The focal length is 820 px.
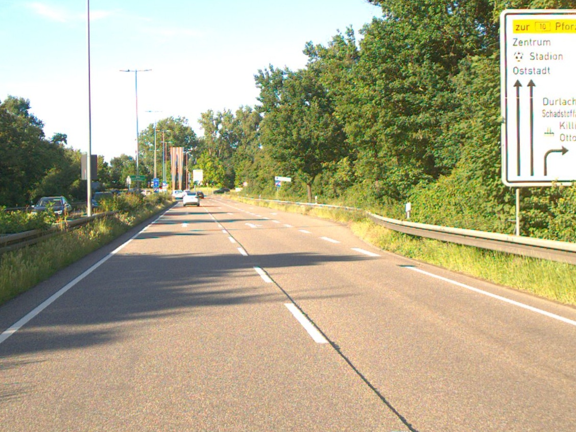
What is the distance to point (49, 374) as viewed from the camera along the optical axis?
269 inches

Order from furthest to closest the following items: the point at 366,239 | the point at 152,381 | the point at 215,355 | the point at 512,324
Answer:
the point at 366,239
the point at 512,324
the point at 215,355
the point at 152,381

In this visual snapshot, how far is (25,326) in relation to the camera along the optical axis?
370 inches

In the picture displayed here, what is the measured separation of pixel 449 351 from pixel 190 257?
11767mm

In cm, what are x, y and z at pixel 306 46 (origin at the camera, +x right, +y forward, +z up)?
(158, 7172, 1409)

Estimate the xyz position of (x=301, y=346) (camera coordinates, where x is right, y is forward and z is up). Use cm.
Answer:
(13, 830, -124)

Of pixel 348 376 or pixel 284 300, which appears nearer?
pixel 348 376

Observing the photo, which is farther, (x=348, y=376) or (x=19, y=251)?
(x=19, y=251)

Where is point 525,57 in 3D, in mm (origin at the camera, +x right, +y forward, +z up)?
(4528, 16103, 2886)

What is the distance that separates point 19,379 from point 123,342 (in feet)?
5.77

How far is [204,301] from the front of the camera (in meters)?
11.6

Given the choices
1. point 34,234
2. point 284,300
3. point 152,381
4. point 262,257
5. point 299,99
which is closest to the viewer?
point 152,381

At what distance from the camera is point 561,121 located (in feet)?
53.3

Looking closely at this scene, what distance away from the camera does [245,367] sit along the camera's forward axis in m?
7.31

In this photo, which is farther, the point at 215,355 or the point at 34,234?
the point at 34,234

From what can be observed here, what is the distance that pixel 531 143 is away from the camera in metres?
16.2

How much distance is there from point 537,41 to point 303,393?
11.6m

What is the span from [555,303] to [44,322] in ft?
22.7

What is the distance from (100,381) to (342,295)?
6.28 m

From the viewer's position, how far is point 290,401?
6.16 metres

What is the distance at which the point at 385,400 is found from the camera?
6.22 metres

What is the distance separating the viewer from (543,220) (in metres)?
17.4

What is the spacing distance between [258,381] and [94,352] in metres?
1.93
